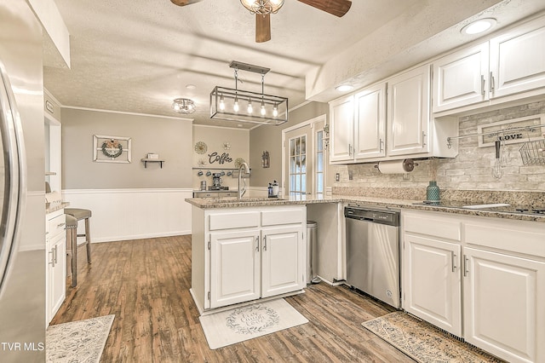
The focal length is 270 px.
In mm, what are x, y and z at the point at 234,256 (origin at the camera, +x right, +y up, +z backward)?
(-321, -638, -2275)

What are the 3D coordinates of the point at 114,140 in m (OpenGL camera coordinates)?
(-3.00, 0.78, -5.11)

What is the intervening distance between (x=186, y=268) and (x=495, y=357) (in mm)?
3084

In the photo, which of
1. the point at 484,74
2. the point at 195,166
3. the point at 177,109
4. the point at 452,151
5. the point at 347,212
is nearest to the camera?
the point at 484,74

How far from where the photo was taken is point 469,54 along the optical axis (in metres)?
1.99

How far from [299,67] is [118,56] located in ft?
6.57

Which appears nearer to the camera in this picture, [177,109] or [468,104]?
[468,104]

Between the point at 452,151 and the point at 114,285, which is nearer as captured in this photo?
the point at 452,151

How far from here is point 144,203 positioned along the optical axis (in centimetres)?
534

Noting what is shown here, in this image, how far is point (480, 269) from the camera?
170cm

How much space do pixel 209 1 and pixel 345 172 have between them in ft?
8.23

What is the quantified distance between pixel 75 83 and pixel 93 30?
1661 millimetres

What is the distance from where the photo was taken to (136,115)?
5.26 meters

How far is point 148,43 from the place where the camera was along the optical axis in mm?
2625

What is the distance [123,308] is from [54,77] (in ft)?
10.0

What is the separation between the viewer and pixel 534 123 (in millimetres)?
1897

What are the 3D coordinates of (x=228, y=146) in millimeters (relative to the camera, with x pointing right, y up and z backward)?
(-1058, 832, -6484)

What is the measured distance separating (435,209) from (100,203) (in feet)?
17.5

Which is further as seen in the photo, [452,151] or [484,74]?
[452,151]

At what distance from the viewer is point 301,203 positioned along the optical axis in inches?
100

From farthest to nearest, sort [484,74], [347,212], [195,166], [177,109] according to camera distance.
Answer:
[195,166]
[177,109]
[347,212]
[484,74]

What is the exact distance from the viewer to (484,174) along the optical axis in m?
2.17

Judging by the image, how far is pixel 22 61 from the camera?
0.78m
